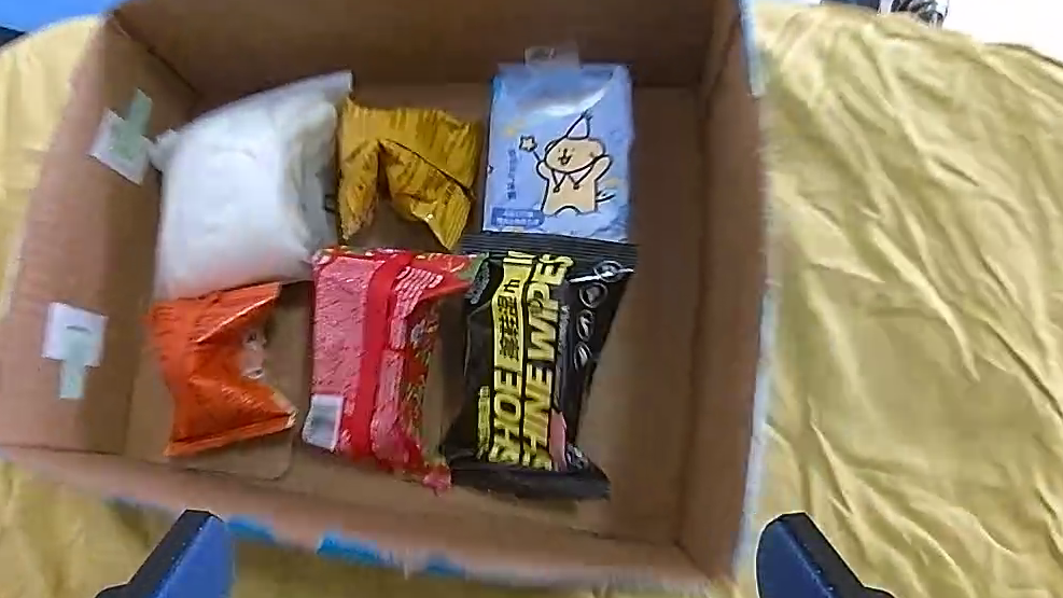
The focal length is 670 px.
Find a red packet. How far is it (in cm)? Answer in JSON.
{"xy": [380, 350], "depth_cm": 28.1}
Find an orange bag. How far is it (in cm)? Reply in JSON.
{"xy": [219, 372], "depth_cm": 29.7}
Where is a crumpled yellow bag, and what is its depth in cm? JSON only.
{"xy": [407, 167], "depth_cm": 30.1}
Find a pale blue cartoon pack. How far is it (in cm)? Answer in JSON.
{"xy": [563, 151], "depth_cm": 29.2}
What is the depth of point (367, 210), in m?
0.31
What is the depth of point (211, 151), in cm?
30.7
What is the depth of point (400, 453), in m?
0.29
